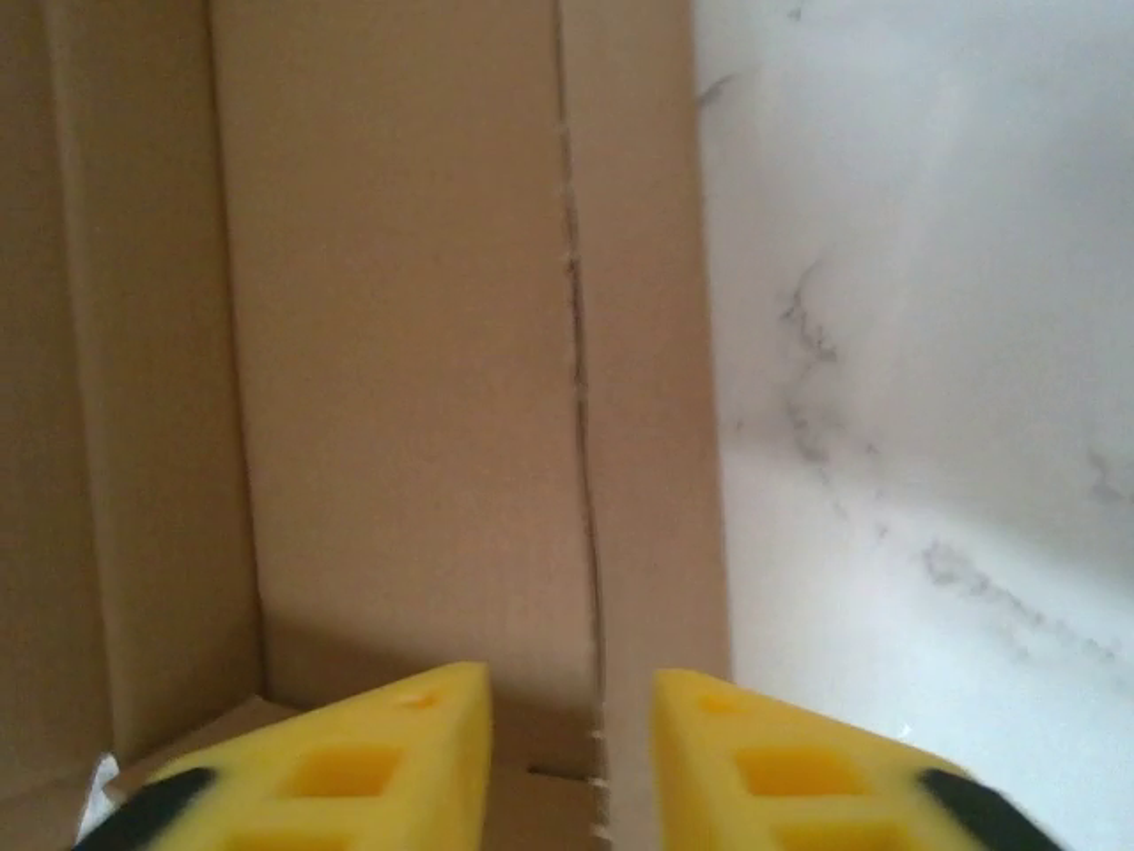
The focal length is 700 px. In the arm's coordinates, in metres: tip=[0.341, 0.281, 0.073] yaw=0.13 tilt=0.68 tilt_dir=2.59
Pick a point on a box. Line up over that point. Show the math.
Box: pixel (408, 355)
Going straight down, the gripper lands at: (720, 603)
Offset right in the image ≈ -0.074 m
Offset up in the image ≈ 0.052 m
Image right, in the arm's axes = (cos(yaw), sin(yaw)) = (cos(0.13), sin(0.13)) = (0.992, 0.130)
Image up, in the arm's axes = (-sin(yaw), cos(yaw)) = (-0.130, 0.992)
Move = offset right × image right + offset up × image up = -0.074 × (0.992, 0.130) + 0.052 × (-0.130, 0.992) = (-0.080, 0.042) m
Goal = tip + move = (0.341, 0.281) + (-0.080, 0.042) = (0.261, 0.323) m
Length of the move = √((-0.080)² + 0.042²) = 0.090 m
Lined up already (within 0.02 m)? 0.090 ≥ 0.02, so no
